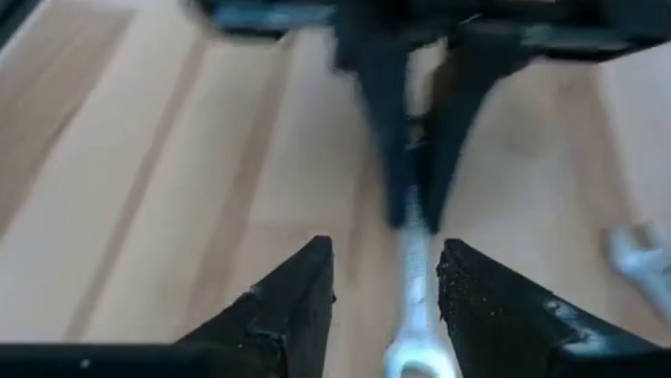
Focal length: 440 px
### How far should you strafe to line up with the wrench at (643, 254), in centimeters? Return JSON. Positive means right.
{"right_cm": 12}

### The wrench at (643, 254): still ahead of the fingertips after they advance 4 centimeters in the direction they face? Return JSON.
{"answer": true}

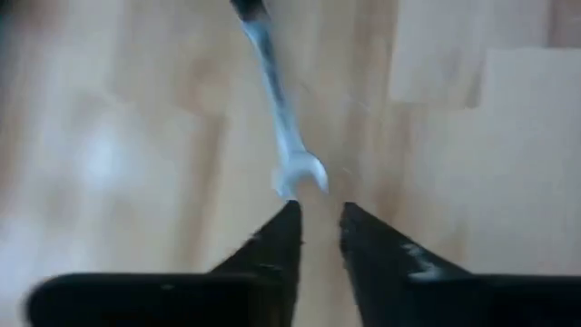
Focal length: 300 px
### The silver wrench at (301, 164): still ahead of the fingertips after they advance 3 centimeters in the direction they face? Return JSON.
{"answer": true}

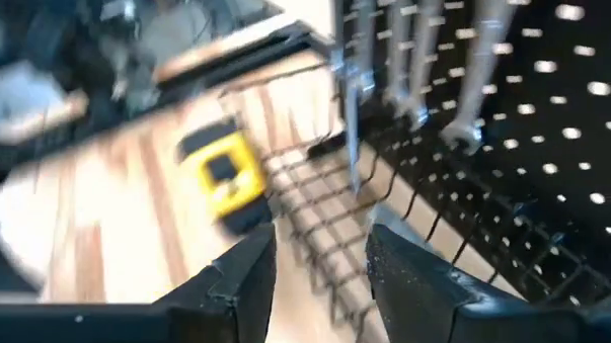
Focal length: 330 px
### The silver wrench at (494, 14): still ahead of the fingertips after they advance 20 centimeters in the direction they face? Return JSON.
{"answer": false}

